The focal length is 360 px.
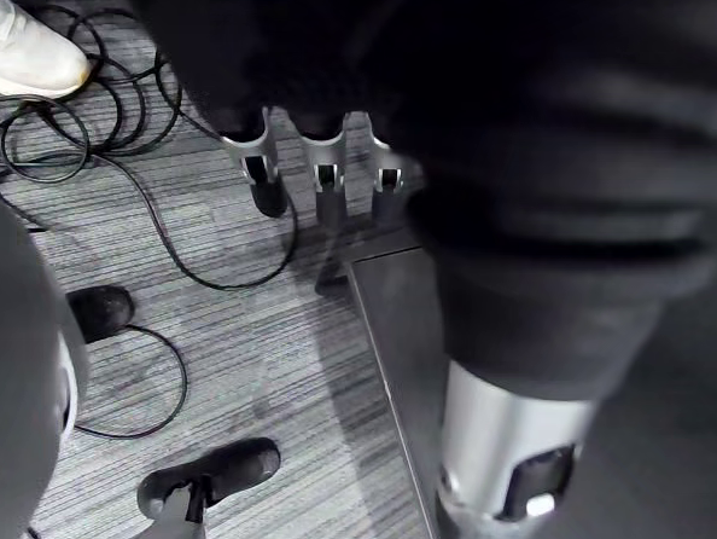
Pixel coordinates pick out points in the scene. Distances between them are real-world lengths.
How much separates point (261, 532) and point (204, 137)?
2.024 ft

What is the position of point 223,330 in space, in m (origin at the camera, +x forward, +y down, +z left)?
(0.565, 0.094, 0.205)

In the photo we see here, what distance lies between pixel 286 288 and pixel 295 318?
5.2cm

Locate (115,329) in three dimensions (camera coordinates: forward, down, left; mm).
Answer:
(509, 82, 329)

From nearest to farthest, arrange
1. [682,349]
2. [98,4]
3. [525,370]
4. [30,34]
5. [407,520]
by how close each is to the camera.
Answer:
[525,370], [682,349], [30,34], [98,4], [407,520]

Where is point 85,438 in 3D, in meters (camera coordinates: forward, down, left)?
(0.491, 0.222, 0.360)

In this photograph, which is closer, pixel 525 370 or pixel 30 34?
pixel 525 370

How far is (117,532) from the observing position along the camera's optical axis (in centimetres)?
49.9

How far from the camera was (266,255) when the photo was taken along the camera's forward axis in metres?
0.596

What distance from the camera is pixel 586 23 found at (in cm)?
4.0

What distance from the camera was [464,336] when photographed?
59 millimetres

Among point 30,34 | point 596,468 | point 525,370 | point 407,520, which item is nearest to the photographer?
point 525,370

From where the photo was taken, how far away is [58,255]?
490 mm

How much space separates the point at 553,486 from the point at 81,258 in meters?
0.597

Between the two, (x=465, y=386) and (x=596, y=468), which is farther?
(x=596, y=468)

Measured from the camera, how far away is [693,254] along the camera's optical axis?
47 millimetres

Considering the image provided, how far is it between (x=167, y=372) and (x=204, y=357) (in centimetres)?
5.2

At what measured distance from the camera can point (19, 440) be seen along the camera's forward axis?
184 millimetres

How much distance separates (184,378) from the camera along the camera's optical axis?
54.0 cm

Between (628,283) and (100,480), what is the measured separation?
0.651 m

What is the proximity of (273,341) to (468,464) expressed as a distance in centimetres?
56.1

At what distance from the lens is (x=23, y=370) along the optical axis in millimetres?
190

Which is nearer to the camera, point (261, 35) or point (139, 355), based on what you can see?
point (261, 35)
